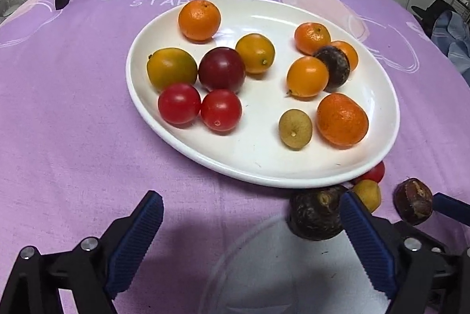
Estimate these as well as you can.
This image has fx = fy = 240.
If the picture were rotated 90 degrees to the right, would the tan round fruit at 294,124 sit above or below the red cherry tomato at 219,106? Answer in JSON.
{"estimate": "below"}
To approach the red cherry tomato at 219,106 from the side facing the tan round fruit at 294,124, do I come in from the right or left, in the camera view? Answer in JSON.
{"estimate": "right"}
